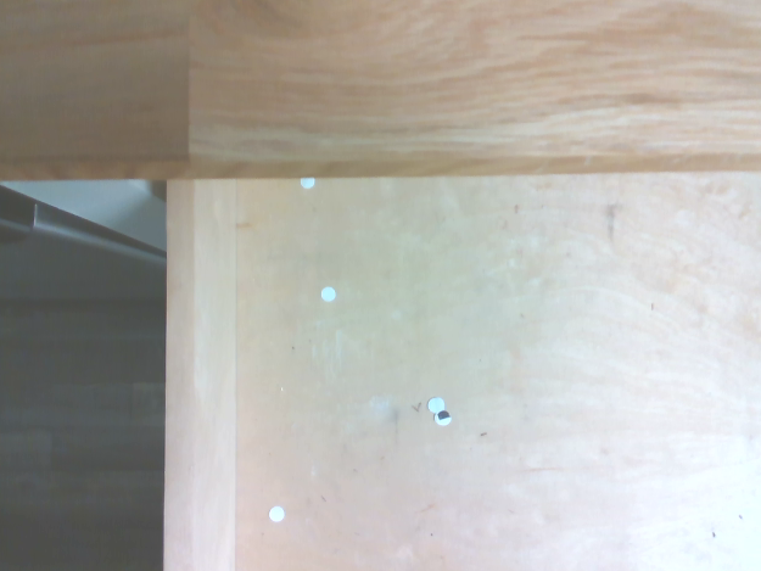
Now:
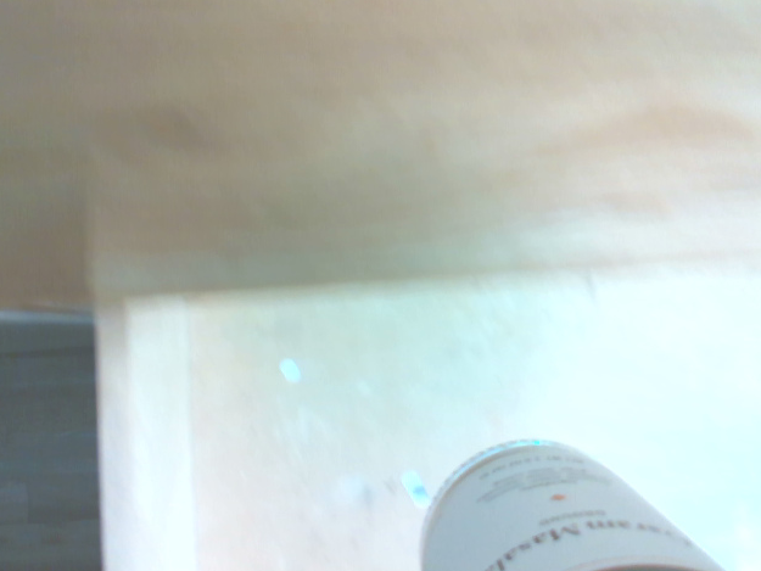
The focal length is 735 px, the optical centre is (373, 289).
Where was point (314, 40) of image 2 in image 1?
out of view
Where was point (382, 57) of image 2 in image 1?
out of view
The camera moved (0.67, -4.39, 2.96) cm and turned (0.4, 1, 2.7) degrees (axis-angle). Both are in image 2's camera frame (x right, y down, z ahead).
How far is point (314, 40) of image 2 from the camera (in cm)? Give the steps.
Same point in image 1: out of view, so can't triangulate
Depth: about 18.9 cm
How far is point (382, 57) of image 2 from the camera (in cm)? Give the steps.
Same point in image 1: out of view, so can't triangulate
Depth: about 18.9 cm
